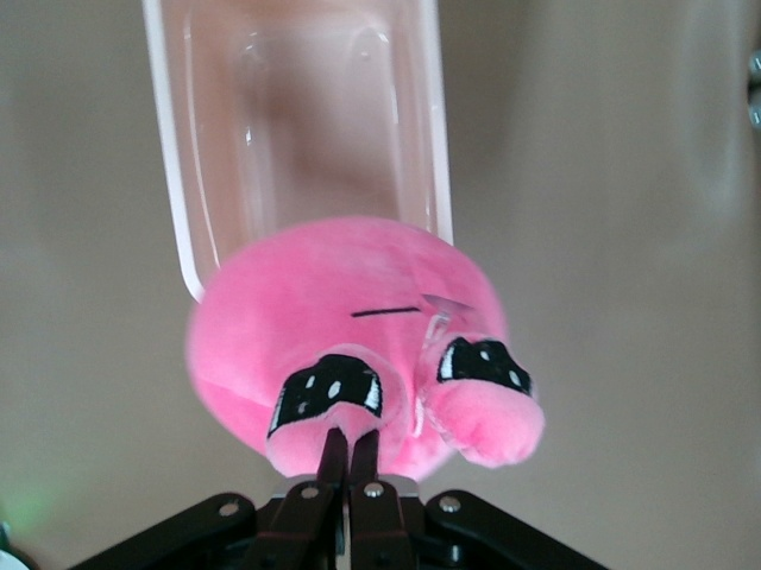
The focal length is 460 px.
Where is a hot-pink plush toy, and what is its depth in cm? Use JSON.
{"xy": [354, 325], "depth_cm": 19.6}
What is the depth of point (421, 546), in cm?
10.7
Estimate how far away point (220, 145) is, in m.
0.478
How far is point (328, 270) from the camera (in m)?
0.215
